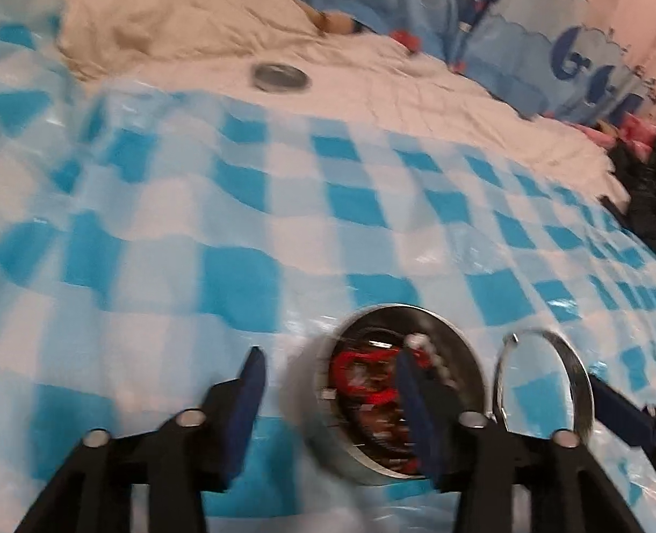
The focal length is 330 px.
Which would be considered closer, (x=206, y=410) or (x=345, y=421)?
(x=206, y=410)

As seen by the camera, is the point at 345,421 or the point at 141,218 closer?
the point at 345,421

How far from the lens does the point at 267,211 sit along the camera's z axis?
0.861ft

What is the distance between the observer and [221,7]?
0.548 meters

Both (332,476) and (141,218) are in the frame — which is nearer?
(332,476)

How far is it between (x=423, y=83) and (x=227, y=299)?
2.167 feet

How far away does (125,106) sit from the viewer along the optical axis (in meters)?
0.232

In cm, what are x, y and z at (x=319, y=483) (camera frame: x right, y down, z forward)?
(-0.4, 11.4, 14.7)

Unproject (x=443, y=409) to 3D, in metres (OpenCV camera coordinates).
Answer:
(0.033, 0.040, 0.083)

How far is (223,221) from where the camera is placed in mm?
219

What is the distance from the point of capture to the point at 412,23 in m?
0.704

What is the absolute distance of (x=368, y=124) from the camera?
45.4 cm

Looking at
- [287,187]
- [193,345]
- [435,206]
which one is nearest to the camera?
[193,345]

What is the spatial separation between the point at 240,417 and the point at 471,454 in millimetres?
61

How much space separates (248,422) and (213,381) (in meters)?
0.077

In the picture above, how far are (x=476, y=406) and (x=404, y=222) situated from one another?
0.629 ft

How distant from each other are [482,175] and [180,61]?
52.5 centimetres

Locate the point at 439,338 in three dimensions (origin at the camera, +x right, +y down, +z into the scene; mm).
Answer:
(67, 43, 187)

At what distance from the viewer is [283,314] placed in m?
0.201

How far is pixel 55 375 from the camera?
0.374 feet

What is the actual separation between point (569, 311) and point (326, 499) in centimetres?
30.0

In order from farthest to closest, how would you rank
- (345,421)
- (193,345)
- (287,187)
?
(287,187)
(193,345)
(345,421)

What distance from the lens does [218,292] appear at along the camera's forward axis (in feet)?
0.613
